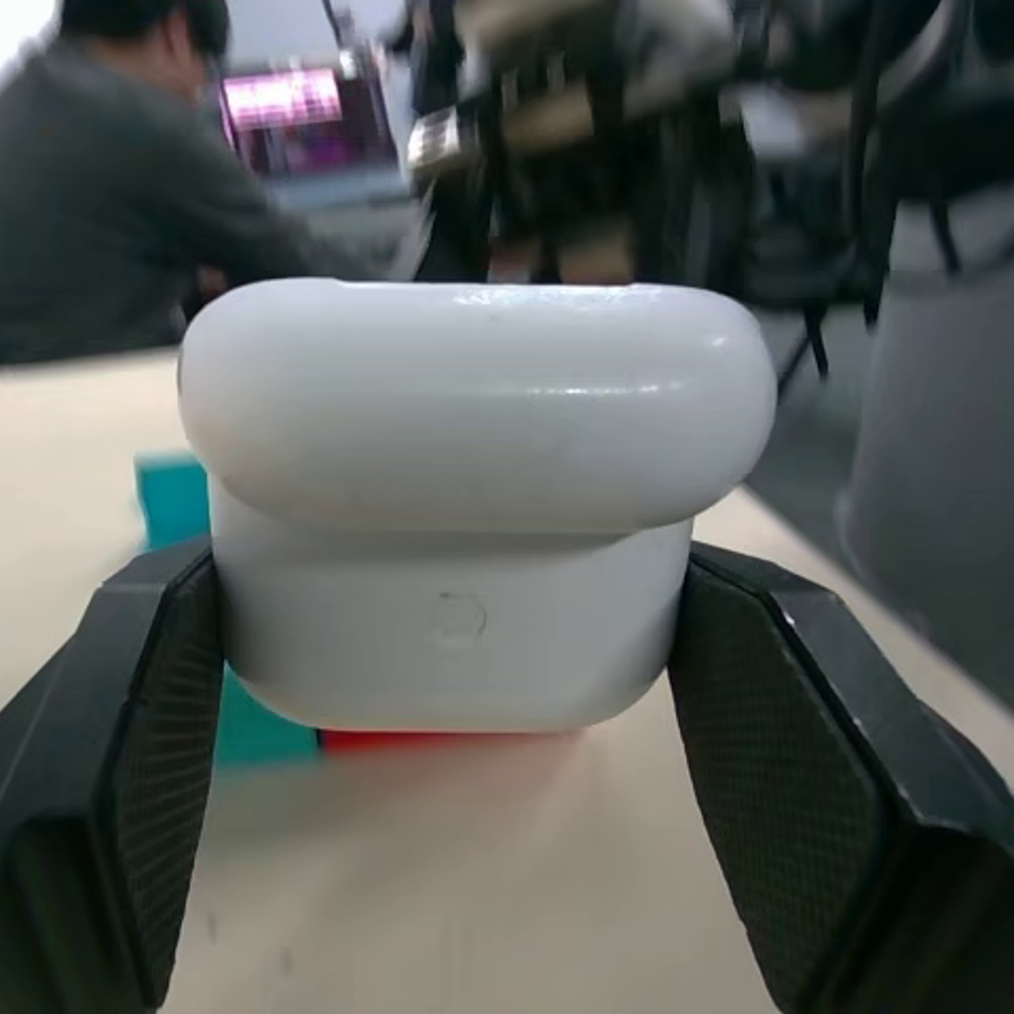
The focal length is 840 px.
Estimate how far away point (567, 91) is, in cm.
18.4
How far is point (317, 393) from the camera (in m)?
0.073
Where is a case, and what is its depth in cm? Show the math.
Location: (453, 571)
Opposite edges: (212, 504), (704, 510)
Span in the image = √((704 − 212)² + (510 − 504)²) = 492 px
True span ≈ 4.9 cm
Distance = focal length × true span ÷ span in the image = 840 × 4.9 ÷ 492 = 8.4 cm
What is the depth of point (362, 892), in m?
0.189
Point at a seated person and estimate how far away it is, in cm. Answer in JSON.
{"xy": [94, 214], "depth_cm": 90.0}
